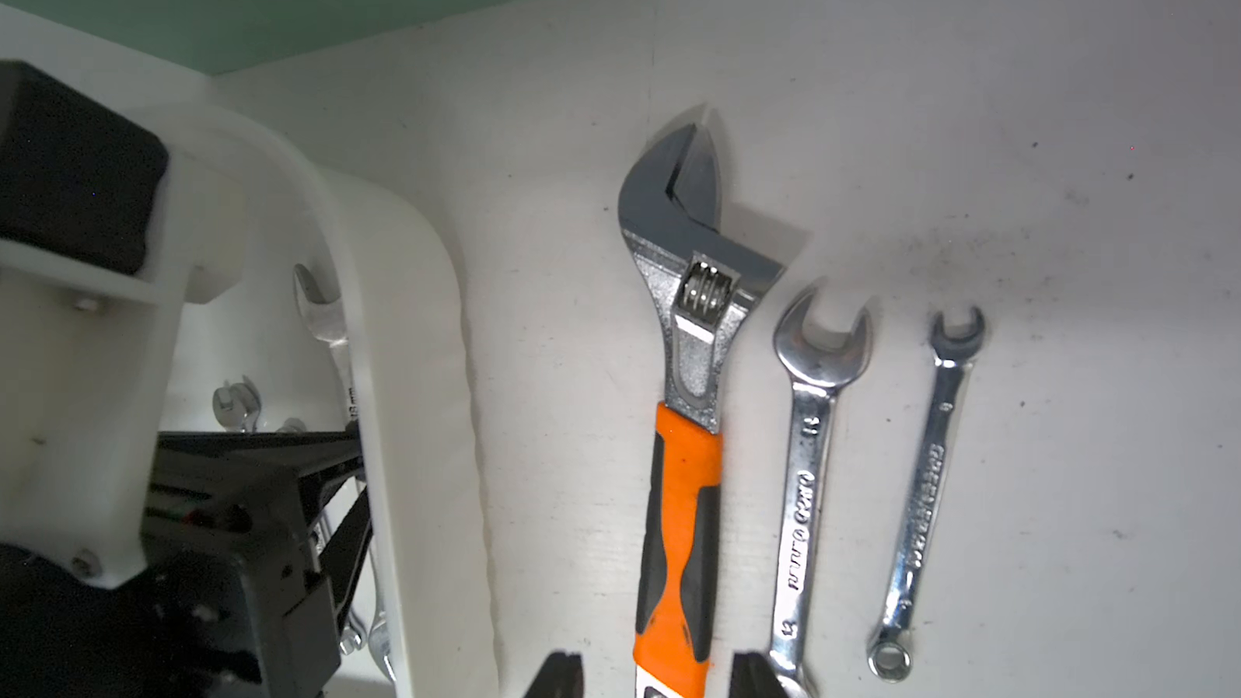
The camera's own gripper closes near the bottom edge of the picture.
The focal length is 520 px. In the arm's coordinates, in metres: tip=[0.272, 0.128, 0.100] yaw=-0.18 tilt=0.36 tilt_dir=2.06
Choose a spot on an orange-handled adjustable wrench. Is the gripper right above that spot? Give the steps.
Orange-handled adjustable wrench: pixel (683, 502)
Spot straight below the gripper: (702, 501)
Error right in the image ≈ -0.006 m
Error up in the image ≈ -0.001 m
Image right, in the arm's axes = (cos(yaw), sin(yaw)) = (cos(-0.18), sin(-0.18)) = (0.984, -0.179)
Image up, in the arm's axes = (-sin(yaw), cos(yaw)) = (0.179, 0.984)
Move = error right · image right + error up · image up = -0.006 · (0.984, -0.179) + (-0.001) · (0.179, 0.984) = (-0.006, 0.000) m
Target = tip + move = (0.272, 0.128) + (-0.006, 0.000) = (0.266, 0.128) m
Length of the move = √((-0.006)² + 0.000²) = 0.006 m
Lined up (within 0.02 m)? 0.006 < 0.02, so yes
